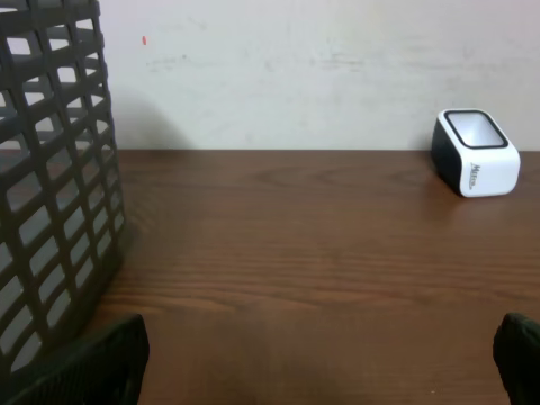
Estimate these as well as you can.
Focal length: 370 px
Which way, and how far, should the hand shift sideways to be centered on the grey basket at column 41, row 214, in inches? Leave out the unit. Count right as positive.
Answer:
-6.9
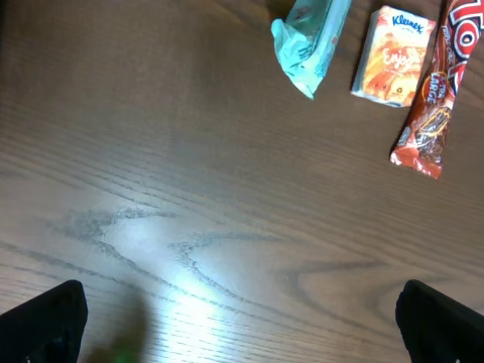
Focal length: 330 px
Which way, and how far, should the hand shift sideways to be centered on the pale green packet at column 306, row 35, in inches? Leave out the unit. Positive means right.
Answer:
+2.0
